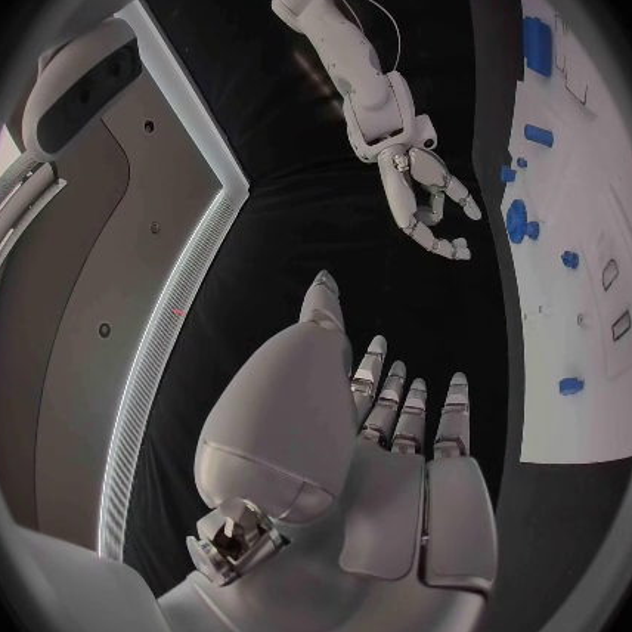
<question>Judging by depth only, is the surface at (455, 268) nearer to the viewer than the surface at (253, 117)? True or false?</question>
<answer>true</answer>
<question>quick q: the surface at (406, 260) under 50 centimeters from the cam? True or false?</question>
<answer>false</answer>
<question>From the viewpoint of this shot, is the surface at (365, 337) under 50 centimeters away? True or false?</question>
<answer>false</answer>
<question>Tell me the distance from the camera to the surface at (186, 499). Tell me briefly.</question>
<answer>It's roughly 74.8 centimeters from the lens.</answer>
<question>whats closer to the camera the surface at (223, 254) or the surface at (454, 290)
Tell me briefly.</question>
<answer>It looks like the surface at (454, 290) is nearer.</answer>
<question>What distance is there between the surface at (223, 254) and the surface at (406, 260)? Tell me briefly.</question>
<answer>About 121.2 centimeters, straight-line.</answer>
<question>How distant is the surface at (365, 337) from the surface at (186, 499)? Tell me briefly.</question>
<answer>They're about 108.7 centimeters apart.</answer>
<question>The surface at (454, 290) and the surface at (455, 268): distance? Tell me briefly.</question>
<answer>I get 7.4 centimeters.</answer>
